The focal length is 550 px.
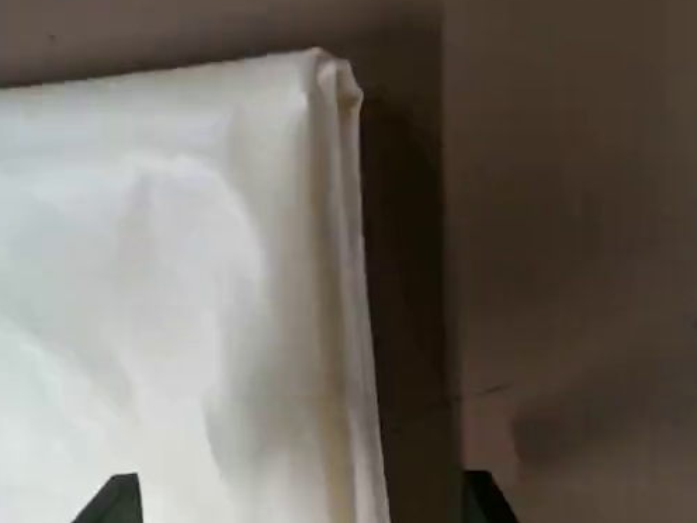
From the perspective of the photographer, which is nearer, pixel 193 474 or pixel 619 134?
pixel 619 134

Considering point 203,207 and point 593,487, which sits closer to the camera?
point 203,207

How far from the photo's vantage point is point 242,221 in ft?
0.396

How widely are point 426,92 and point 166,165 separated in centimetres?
6.1

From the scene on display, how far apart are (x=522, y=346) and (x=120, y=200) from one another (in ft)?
0.353

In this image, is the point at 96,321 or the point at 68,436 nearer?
the point at 96,321

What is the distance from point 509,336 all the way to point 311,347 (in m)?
0.052

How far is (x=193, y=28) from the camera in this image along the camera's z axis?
0.135m

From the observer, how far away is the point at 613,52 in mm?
113

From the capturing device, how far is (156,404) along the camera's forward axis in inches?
6.22

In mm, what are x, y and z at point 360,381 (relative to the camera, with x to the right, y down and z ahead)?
(3, 30, 135)

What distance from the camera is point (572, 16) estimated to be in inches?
4.45

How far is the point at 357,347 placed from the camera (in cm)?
13.3

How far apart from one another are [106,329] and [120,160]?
0.053 metres

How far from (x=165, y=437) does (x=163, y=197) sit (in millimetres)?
79

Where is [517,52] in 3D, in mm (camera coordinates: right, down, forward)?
(36, -44, 118)

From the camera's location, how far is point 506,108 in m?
0.122

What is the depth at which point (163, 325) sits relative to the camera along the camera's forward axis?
0.474ft

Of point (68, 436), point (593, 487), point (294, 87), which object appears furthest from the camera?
point (68, 436)

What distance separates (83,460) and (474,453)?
13.1 centimetres

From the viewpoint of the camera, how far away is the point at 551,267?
0.432 ft

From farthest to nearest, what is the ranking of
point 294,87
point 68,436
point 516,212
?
point 68,436
point 516,212
point 294,87

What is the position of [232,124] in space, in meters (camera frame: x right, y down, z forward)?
(-0.024, -0.028, 0.114)
